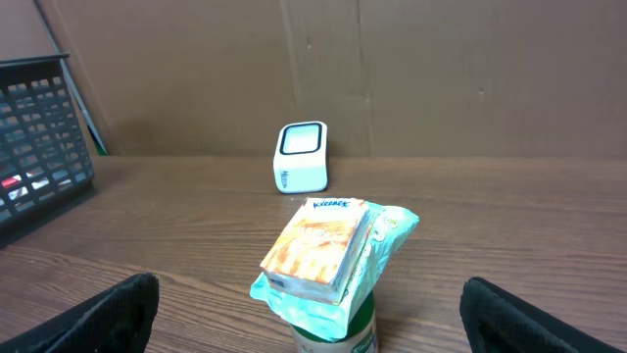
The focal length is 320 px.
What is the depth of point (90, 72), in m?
0.846
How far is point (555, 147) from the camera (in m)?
0.520
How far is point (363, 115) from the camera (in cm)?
61.8
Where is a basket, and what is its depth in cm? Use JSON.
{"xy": [46, 168], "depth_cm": 57.5}
